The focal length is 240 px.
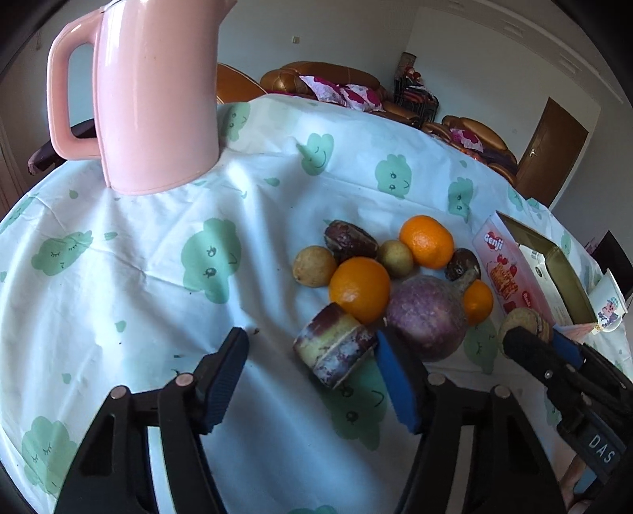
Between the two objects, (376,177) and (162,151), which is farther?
(376,177)

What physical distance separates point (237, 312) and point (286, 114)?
9.44 inches

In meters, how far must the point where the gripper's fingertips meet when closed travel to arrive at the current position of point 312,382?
0.03

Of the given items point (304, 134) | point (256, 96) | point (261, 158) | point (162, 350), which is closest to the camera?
point (162, 350)

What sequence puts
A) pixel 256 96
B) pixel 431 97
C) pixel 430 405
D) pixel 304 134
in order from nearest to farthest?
pixel 430 405, pixel 304 134, pixel 256 96, pixel 431 97

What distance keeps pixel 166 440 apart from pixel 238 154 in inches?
10.51

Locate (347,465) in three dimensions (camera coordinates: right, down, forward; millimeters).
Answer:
(18, 90, 83)

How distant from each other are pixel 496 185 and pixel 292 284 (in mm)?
314

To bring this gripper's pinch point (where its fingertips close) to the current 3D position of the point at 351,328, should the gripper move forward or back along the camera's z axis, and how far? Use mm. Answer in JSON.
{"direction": "back", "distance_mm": 26}

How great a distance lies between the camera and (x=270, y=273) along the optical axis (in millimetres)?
148

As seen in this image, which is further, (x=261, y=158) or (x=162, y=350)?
(x=261, y=158)

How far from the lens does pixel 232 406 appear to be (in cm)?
9.6

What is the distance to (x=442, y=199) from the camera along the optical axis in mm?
246

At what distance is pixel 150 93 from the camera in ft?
0.42

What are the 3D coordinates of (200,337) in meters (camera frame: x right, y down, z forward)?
(-0.056, 0.035, 0.113)

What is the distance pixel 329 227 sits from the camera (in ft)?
0.52

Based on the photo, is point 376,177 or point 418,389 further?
point 376,177

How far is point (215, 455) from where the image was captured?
3.10 inches

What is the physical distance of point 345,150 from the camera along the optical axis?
24.8cm

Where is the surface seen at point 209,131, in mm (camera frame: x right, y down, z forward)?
(-104, -146, 207)

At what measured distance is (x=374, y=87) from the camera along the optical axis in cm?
259.4

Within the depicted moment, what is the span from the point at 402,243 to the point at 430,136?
0.698 feet

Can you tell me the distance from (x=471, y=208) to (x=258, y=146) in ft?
0.90

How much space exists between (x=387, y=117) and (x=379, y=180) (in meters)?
2.86

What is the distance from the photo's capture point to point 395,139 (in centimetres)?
25.1

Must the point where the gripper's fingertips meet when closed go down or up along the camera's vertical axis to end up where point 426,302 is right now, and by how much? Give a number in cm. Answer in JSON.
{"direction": "up", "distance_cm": 1.9}

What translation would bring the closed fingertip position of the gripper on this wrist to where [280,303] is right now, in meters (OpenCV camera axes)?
(-0.016, -0.016, 0.007)
